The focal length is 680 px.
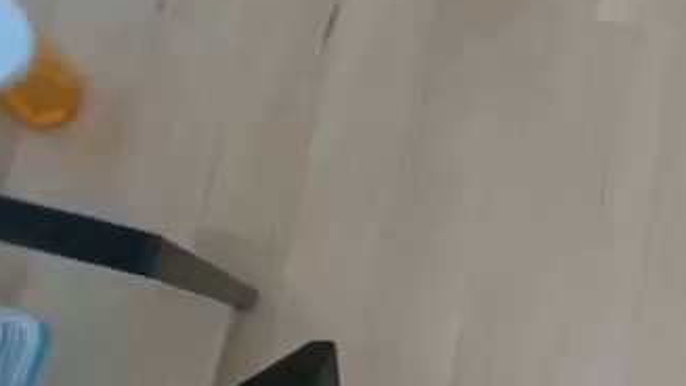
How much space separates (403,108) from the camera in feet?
1.234

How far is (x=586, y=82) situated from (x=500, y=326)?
147 millimetres

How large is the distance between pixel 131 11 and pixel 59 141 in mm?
78

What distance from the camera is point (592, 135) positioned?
1.218 feet

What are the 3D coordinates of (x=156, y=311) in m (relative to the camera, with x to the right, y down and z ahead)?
(-0.079, 0.052, 0.310)

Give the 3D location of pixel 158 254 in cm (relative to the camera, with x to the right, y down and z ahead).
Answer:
(-4.6, 1.6, 18.2)

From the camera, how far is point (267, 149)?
0.372m

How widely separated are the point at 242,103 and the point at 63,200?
100mm

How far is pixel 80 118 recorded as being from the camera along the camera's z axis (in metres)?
0.377

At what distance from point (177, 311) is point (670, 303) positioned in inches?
9.99

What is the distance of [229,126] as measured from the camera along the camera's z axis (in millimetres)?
375

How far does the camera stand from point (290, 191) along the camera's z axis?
367 mm

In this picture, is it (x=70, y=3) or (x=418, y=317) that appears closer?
(x=418, y=317)

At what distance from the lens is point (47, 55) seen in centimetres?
33.4

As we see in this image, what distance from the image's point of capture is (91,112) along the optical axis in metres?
0.378

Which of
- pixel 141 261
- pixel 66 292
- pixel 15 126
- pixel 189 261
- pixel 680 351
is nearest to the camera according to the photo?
pixel 141 261

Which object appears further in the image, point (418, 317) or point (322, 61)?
point (322, 61)

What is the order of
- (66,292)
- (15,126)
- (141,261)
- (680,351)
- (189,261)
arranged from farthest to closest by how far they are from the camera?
(15,126), (680,351), (66,292), (189,261), (141,261)

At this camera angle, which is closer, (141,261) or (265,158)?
(141,261)

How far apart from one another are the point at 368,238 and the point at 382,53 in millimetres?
103

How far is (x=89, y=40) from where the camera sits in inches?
15.24

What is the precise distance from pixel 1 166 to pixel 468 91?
241mm

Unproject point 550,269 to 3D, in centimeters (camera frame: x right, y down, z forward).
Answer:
(11.3, 4.1, 35.4)
